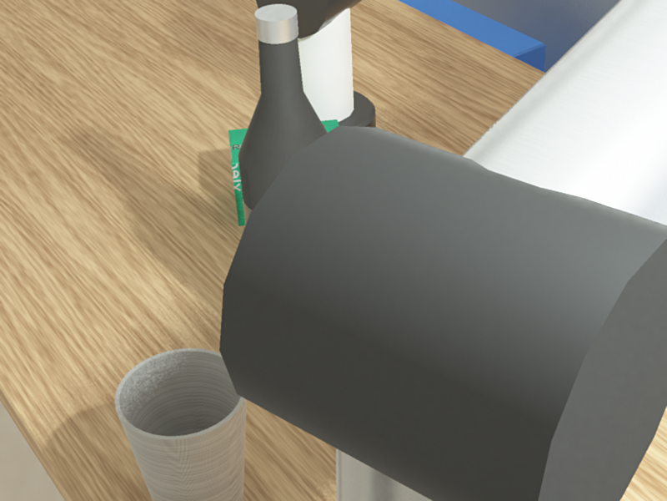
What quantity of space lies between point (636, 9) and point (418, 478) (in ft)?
0.635

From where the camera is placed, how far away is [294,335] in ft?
1.045

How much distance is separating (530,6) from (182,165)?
141.5 centimetres

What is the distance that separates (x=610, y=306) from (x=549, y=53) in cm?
220.0

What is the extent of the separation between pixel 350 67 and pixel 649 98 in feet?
2.712

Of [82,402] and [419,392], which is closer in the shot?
[419,392]

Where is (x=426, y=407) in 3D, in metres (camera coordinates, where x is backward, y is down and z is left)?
(-0.295, 0.043, -0.025)

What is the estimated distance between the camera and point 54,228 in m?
1.096

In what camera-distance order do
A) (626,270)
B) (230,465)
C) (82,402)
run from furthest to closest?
(82,402) > (230,465) > (626,270)

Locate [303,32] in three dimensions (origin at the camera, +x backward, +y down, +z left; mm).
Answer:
(-1098, -222, 31)

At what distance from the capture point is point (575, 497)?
30.8cm

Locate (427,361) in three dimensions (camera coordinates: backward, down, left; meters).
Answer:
(-0.293, 0.030, -0.026)

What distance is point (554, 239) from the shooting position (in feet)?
0.968

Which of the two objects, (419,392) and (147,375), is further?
(147,375)

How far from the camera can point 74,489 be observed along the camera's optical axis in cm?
80.8

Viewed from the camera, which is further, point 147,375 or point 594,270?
point 147,375

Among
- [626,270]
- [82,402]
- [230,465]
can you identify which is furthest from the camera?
[82,402]

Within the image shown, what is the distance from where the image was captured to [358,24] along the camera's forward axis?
1.469 meters

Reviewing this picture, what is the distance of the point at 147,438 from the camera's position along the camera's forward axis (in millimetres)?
695

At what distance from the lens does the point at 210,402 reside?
77.9cm

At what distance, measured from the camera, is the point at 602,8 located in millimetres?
2208

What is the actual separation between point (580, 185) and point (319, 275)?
87mm

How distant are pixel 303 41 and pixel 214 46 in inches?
13.41
